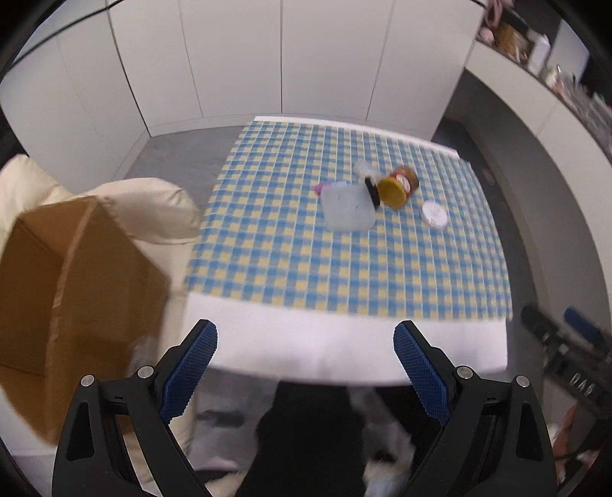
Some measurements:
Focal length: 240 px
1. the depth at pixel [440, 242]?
About 0.378 m.
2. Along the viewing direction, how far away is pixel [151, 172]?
Close to 1.066 m.
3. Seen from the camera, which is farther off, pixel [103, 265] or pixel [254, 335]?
I think pixel [254, 335].
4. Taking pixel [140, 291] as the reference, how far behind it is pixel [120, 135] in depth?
My estimate is 0.620 m.
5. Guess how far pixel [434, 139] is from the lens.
Pixel [434, 139] sits about 1.307 m away.
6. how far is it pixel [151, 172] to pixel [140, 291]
Estimated: 1.151 m.
